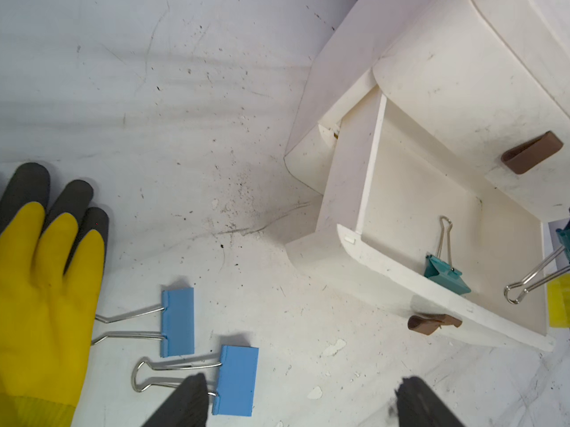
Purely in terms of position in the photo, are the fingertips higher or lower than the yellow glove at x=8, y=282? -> lower
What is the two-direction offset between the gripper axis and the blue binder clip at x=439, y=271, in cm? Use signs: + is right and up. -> 13.7, -9.4
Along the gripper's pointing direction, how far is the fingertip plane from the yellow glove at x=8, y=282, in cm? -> 9.5
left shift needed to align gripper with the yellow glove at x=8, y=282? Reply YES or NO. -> YES
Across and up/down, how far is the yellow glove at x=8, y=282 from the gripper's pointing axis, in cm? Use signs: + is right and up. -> -19.5, -3.2
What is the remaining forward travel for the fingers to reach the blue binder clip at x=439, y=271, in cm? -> 19.4
